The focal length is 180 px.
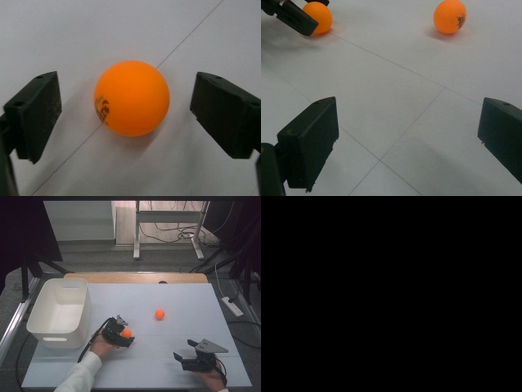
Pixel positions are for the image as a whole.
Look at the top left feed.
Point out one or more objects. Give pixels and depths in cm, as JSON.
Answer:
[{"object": "white table", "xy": [3, 37], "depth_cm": 11.6}]

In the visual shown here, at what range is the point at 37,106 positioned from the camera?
6.5 centimetres

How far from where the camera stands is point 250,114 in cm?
6.6

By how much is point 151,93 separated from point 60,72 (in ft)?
0.22

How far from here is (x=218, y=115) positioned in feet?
0.26

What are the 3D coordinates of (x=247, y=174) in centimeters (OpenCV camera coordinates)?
(7.0, 4.6, 11.2)

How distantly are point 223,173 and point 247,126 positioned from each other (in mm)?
56

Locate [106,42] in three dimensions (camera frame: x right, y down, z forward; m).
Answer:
(-0.017, -0.039, 0.125)

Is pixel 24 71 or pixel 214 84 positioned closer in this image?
pixel 214 84

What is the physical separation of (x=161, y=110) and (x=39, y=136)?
0.06 m

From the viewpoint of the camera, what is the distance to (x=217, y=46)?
0.14m

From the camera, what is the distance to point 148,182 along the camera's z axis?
102mm

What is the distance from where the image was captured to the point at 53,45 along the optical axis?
0.12 metres

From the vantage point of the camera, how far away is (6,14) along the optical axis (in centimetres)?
12.2

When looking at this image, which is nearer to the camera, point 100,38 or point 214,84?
point 214,84

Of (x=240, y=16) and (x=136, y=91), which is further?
(x=240, y=16)

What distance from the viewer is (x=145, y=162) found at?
0.345 ft

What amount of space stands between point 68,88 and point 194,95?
0.07 metres
